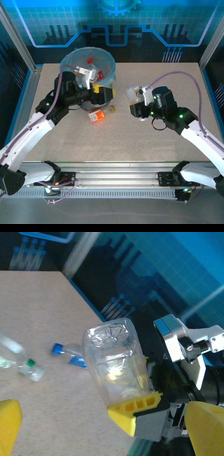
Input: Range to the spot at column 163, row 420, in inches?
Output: 7.6 inches
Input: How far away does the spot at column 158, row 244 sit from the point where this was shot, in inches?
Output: 25.3 inches
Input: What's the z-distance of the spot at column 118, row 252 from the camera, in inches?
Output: 28.3 inches
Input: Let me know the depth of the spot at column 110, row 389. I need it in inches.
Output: 8.0 inches
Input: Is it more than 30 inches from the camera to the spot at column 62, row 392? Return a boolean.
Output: False
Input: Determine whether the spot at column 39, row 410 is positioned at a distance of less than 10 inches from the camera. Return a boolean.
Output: False
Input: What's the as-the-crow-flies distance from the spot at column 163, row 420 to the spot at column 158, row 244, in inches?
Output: 24.8 inches
